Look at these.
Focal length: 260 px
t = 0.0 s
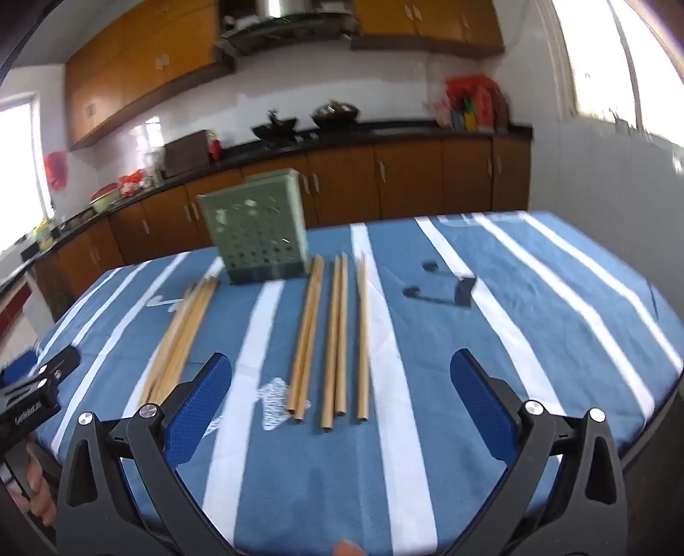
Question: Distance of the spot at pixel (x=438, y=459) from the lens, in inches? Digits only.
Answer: 5.7

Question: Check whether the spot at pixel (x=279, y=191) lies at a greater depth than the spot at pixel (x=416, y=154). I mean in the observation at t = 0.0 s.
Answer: no

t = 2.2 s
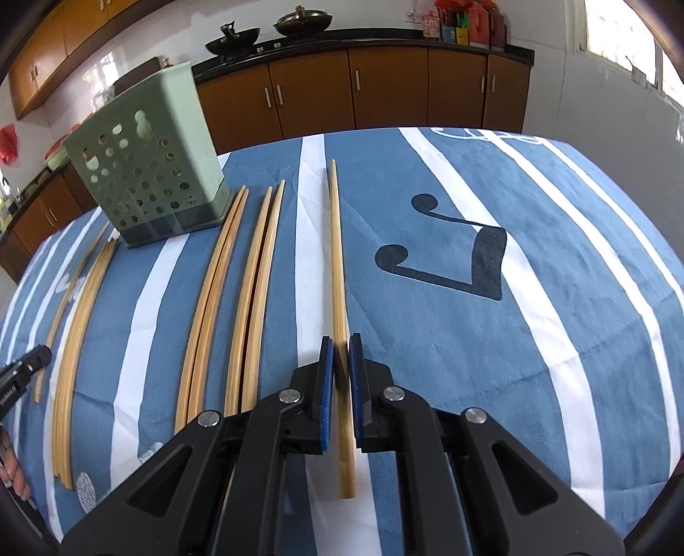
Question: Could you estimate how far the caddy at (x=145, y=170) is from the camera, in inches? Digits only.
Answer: 6.2

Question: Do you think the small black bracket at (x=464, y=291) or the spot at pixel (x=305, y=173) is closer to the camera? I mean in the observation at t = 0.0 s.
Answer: small black bracket at (x=464, y=291)

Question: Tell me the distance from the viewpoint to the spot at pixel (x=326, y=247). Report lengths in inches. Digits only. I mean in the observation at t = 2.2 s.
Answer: 7.0

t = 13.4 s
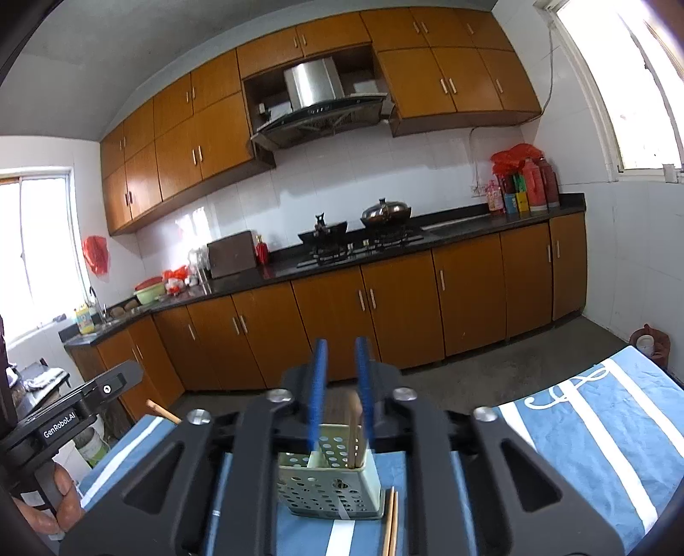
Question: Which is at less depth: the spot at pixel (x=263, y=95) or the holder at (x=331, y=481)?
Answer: holder at (x=331, y=481)

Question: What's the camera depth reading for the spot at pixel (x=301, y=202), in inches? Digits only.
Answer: 72.9

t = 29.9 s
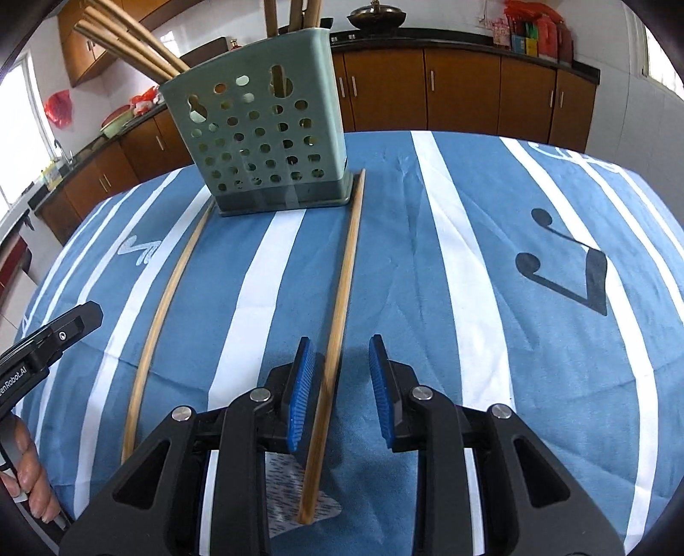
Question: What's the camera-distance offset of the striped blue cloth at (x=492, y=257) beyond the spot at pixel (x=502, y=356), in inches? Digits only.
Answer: 1.6

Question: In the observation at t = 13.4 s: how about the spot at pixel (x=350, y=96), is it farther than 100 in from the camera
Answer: no

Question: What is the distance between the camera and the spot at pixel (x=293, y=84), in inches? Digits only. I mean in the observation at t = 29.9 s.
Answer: 5.4

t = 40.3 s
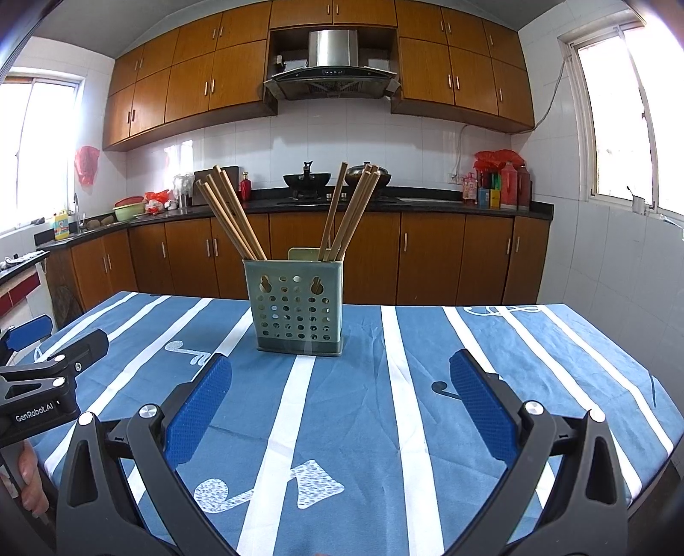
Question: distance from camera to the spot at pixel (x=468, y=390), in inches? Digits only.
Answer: 3.6

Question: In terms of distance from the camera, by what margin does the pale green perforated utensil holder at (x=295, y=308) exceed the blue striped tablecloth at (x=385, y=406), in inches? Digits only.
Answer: 3.0

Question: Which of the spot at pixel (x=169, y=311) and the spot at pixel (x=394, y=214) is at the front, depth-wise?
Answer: spot at pixel (x=169, y=311)

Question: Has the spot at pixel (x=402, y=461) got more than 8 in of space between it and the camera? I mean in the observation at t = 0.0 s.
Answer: no

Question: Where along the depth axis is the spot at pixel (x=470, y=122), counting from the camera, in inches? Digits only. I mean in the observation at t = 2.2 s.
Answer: 48.9

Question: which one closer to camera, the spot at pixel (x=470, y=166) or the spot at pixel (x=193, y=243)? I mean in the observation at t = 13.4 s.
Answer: spot at pixel (x=470, y=166)

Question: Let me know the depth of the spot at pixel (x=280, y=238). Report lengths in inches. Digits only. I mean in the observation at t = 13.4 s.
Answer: 75.6

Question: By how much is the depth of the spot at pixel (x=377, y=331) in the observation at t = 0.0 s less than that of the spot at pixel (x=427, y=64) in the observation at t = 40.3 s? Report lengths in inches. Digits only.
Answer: 40.3

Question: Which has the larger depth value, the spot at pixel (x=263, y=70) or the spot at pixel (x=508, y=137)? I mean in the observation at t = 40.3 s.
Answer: spot at pixel (x=508, y=137)

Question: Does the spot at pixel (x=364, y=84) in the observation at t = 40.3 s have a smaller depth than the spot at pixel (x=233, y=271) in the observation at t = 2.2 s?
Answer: no

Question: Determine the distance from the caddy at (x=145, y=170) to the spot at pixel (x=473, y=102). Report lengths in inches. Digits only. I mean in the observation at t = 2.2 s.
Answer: 63.8

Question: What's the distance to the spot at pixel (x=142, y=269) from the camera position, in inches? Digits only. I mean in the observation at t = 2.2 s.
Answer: 7.4

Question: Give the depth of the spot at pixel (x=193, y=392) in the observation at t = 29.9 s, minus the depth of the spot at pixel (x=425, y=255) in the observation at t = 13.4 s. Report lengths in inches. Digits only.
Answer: -46.5

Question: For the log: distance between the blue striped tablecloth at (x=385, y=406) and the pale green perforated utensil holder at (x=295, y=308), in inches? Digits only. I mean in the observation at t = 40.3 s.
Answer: 6.8

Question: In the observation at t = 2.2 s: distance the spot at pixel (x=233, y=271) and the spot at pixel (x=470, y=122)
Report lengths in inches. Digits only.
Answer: 64.5

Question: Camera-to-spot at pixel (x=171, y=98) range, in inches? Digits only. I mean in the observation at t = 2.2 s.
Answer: 4.7

